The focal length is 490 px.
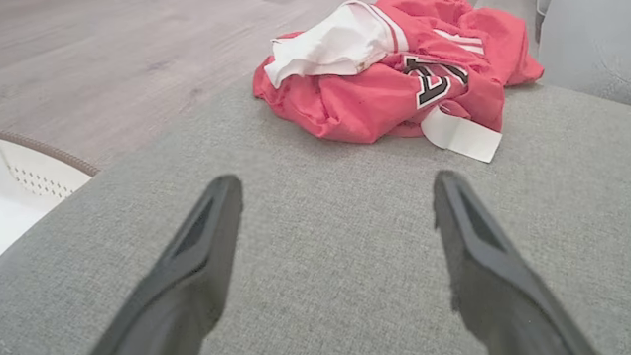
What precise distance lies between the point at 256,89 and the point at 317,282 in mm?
203

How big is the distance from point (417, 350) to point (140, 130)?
0.909m

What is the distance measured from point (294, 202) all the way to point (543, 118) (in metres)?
0.246

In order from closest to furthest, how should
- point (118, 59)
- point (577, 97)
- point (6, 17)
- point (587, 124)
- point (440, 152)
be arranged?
point (440, 152) → point (587, 124) → point (577, 97) → point (118, 59) → point (6, 17)

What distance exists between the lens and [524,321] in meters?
0.069

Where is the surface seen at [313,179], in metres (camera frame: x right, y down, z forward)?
(-0.001, 0.001, 0.315)

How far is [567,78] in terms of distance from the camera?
77.0cm

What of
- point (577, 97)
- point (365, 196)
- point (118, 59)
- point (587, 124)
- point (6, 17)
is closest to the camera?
point (365, 196)

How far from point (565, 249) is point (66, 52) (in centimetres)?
133.8

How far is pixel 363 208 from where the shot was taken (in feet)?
0.966

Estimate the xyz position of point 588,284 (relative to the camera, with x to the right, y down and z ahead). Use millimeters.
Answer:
(147, 58, 257)

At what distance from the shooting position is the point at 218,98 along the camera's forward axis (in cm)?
41.8

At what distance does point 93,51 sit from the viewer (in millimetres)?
1298

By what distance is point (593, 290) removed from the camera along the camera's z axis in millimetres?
254

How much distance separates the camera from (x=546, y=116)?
0.412 meters

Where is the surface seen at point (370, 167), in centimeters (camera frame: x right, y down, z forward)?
(3.7, -0.7, 32.8)

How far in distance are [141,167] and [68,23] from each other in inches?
52.81

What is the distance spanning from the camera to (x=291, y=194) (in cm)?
30.3

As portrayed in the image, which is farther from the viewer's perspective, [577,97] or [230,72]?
[230,72]

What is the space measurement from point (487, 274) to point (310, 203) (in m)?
0.223

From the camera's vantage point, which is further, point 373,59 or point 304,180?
point 373,59

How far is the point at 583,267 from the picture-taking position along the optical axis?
26.6cm

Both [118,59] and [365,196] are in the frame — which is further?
[118,59]
